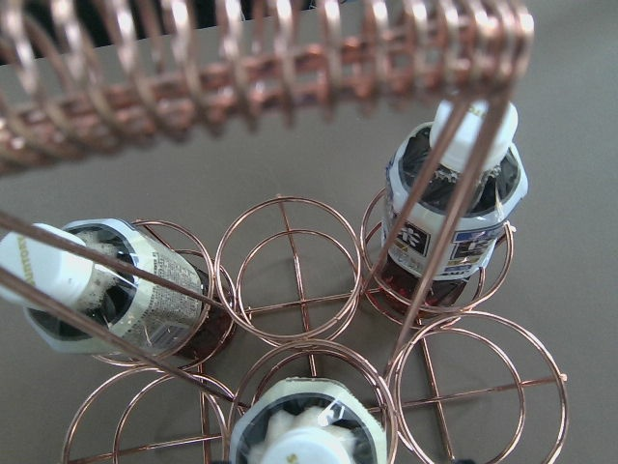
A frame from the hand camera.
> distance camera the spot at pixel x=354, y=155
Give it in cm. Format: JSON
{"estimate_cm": 41.4}
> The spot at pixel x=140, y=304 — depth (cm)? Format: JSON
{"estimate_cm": 19.2}
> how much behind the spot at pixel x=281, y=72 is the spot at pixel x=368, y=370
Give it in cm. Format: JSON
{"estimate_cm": 18.0}
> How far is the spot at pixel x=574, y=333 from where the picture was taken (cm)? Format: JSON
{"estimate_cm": 34.6}
